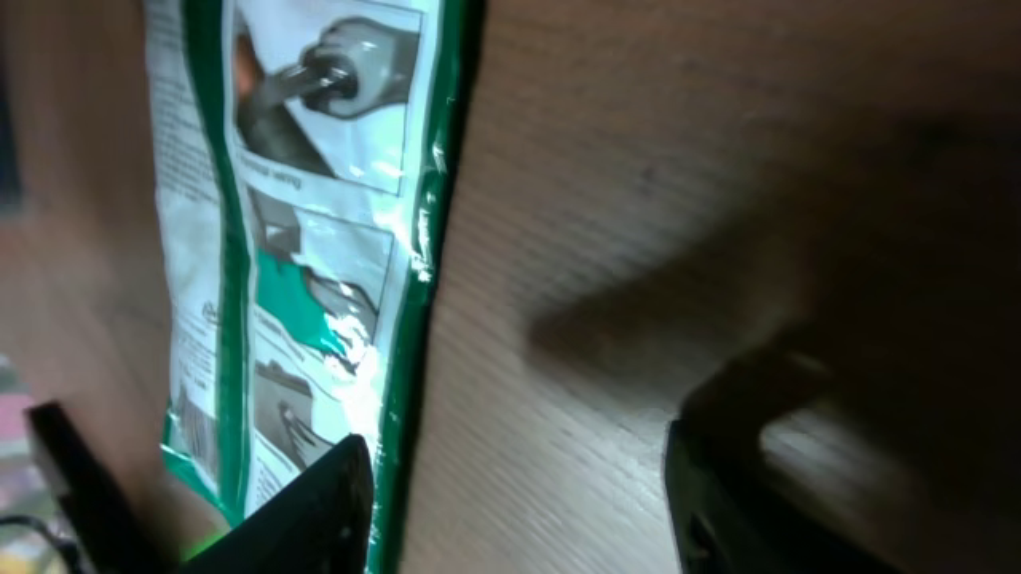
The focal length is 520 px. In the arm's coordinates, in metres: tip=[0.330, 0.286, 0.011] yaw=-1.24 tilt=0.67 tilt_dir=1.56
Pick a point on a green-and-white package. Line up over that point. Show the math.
Green-and-white package: pixel (307, 88)
Going straight down, the gripper lands at: (565, 428)
Gap right in the picture ≈ -0.057 m
Gap up in the picture ≈ 0.071 m
Picture right, in the arm's axes = (cos(yaw), sin(yaw)) = (cos(-1.24), sin(-1.24)) = (0.325, -0.946)
Picture up, in the arm's axes = (-sin(yaw), cos(yaw)) = (0.946, 0.325)
Move = gap right * picture right + gap up * picture up = -0.057 * (0.325, -0.946) + 0.071 * (0.946, 0.325) = (0.049, 0.077) m
Goal = tip + move = (0.330, 0.286) + (0.049, 0.077) = (0.379, 0.363) m
Distance to move = sqrt(0.049^2 + 0.077^2) = 0.091 m
Lined up to begin with (within 0.02 m)? 0.091 >= 0.02, so no
